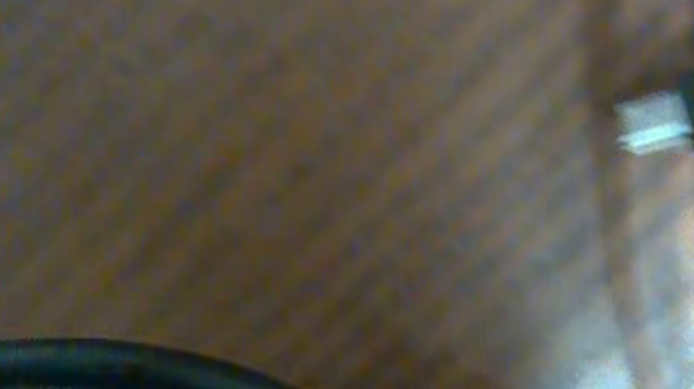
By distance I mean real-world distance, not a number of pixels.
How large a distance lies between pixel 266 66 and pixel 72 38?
2.2 cm

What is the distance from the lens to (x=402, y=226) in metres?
0.09

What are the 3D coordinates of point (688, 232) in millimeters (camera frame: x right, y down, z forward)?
(47, 5, 90)

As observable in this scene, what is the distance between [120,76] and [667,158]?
0.07 m

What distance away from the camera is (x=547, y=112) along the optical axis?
0.09m

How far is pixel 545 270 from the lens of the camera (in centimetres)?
9.0

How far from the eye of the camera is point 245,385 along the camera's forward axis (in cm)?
8.1

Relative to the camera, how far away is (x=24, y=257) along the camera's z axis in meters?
0.09

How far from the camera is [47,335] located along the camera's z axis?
3.51 inches

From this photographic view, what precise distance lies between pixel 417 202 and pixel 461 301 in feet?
0.05

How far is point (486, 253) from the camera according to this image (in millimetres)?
90

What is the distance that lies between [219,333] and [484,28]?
5.2cm

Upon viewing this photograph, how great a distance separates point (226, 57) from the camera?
0.09 m

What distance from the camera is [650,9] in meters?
0.09

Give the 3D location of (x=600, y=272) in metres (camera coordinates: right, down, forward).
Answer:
(0.035, 0.011, 0.091)

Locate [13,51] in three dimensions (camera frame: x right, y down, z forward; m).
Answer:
(-0.039, -0.016, 0.085)

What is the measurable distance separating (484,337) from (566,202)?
0.02 meters
